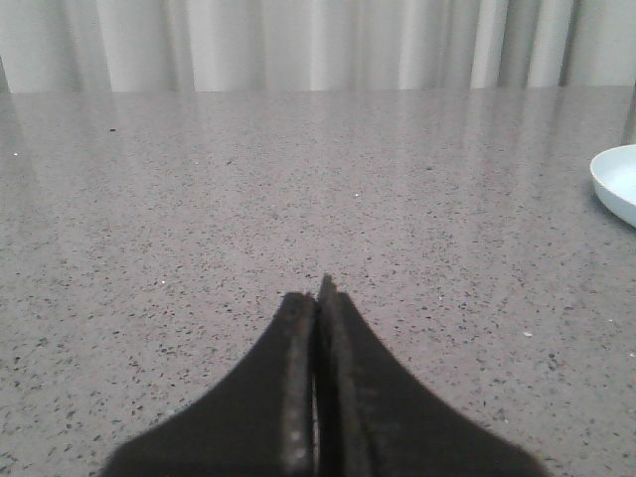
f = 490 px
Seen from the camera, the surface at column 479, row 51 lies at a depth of 71 cm.
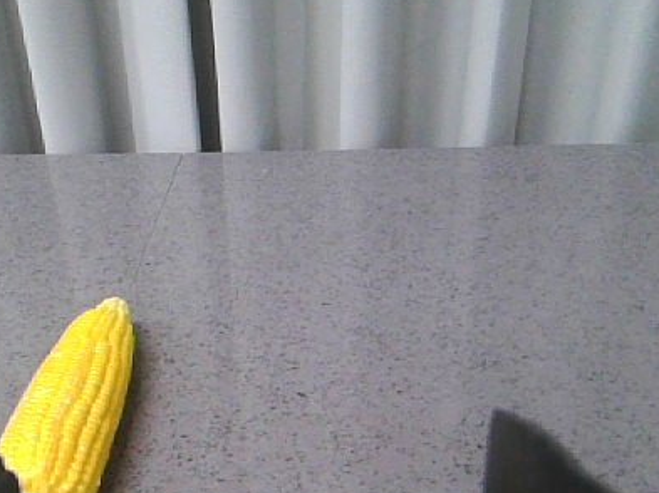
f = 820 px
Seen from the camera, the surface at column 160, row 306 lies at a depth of 54 cm.
